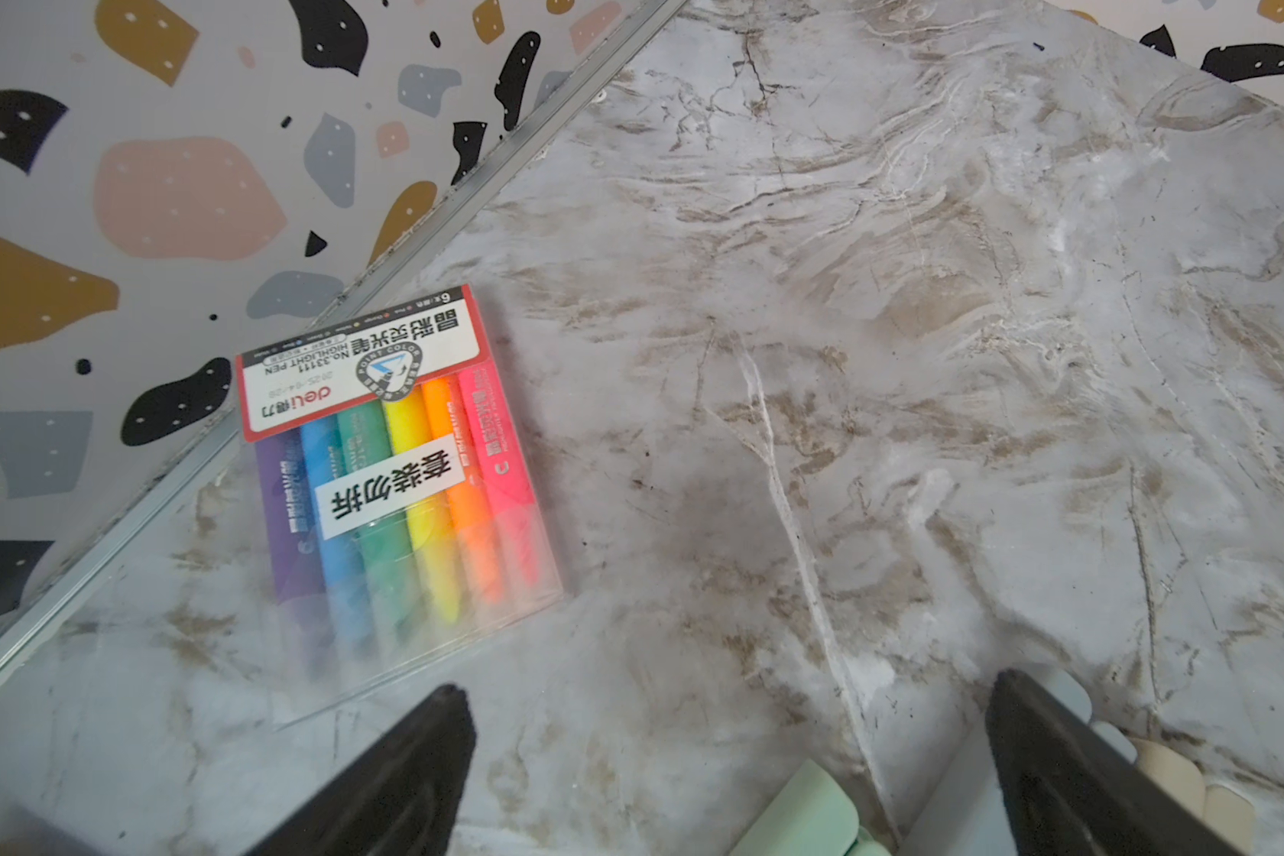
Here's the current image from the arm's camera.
which is deeper the rainbow highlighter packet or the mint pliers
the rainbow highlighter packet
From end to end, how long is the rainbow highlighter packet in mm?
around 134 mm
